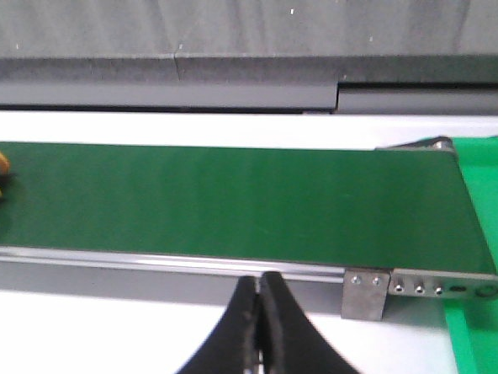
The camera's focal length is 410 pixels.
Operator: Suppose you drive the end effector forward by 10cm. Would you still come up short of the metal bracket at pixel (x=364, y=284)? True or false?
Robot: true
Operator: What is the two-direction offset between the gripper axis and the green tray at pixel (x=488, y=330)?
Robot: 18.4cm to the right, then 15.4cm down
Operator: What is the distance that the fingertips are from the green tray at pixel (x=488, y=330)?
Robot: about 30.2cm
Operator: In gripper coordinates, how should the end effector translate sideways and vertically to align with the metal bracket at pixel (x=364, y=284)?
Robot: 8.0cm to the right, then 10.9cm down
